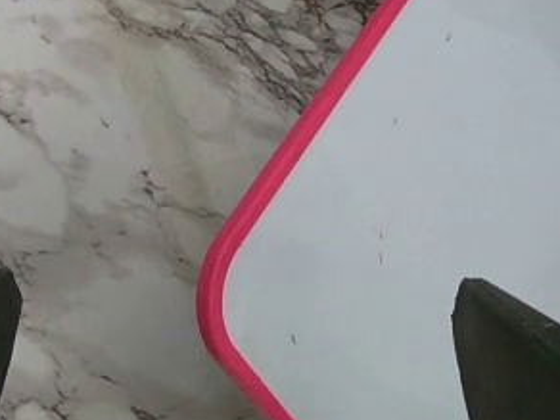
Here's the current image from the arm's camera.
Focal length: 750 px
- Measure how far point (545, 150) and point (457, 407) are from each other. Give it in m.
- Close to 0.138 m.
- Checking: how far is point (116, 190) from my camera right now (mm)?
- Around 383 mm.
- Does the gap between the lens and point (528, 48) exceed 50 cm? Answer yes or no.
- No.
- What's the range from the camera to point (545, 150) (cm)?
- That's 37.6 cm.
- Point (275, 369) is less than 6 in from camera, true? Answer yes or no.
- No.
